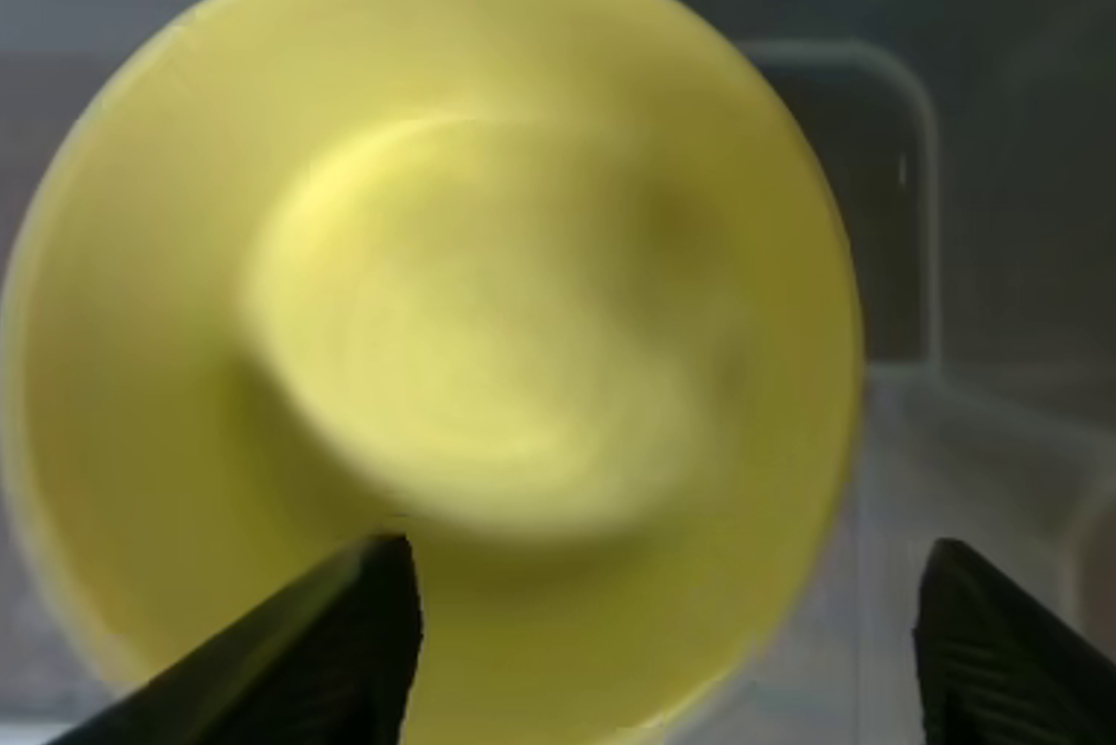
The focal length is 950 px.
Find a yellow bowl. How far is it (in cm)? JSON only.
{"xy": [568, 130], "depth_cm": 17.1}
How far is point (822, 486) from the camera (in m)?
0.126
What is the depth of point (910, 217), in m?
0.201
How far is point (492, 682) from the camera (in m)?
0.143
